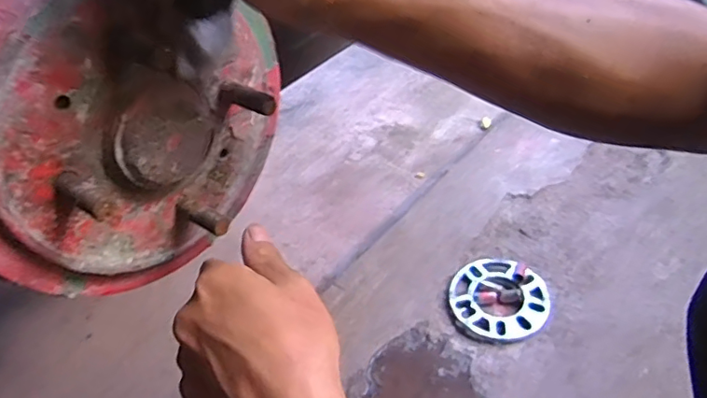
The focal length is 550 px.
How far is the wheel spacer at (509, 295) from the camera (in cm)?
85.4
